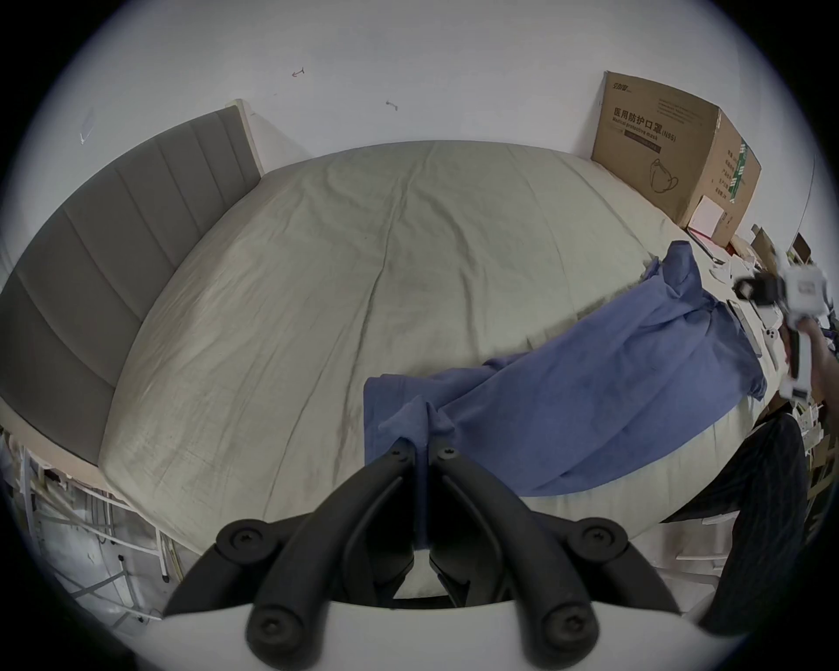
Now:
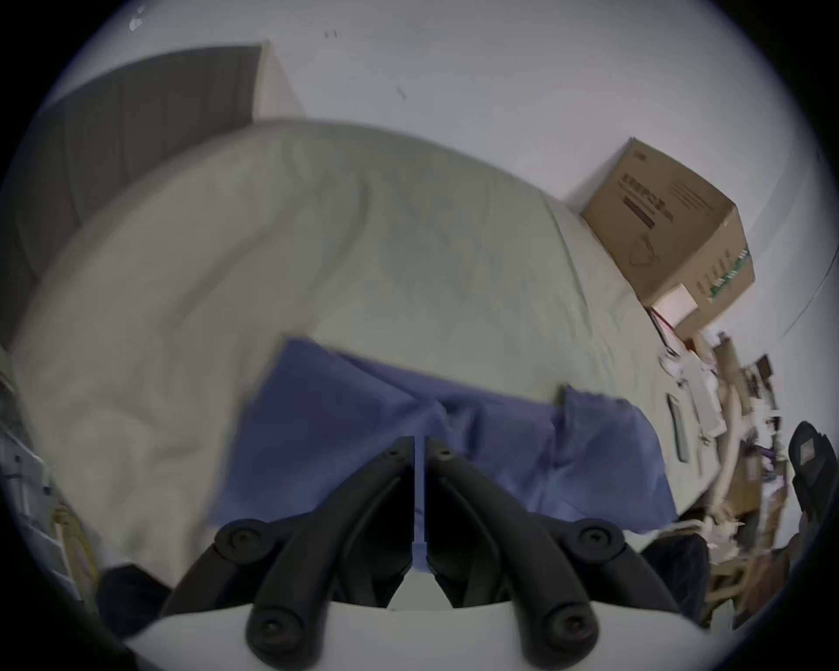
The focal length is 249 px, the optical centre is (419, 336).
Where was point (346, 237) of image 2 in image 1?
[453, 247]
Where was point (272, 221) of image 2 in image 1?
[378, 251]
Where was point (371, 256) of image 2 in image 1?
[483, 255]
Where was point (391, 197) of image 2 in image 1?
[457, 202]
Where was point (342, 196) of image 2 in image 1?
[419, 213]
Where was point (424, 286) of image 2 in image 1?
[533, 267]
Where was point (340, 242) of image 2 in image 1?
[451, 251]
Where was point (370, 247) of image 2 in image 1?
[477, 249]
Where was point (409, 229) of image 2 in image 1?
[492, 225]
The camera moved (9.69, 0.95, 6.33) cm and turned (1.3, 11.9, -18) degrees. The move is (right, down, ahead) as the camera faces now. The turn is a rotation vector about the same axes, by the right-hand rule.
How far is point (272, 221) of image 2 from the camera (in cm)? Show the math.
Same point in image 1: (378, 251)
Lens distortion: too large to triangulate
Depth by eye ~ 24.7 cm
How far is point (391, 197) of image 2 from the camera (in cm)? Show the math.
Same point in image 1: (457, 202)
Lens distortion: too large to triangulate
Depth by eye ~ 34.8 cm
